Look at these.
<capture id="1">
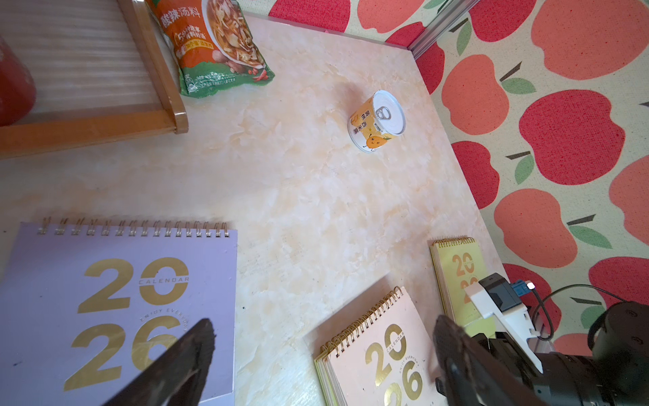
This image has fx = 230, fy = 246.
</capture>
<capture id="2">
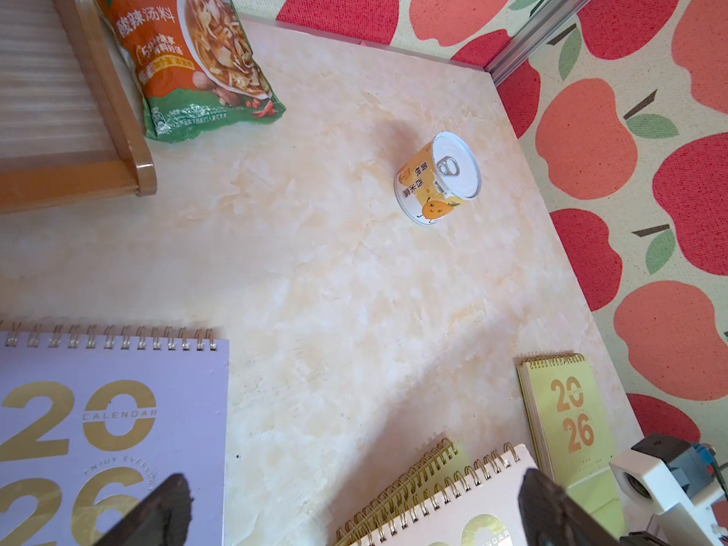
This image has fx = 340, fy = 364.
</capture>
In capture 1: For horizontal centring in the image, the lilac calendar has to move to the right.
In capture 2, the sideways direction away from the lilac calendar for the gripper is right.
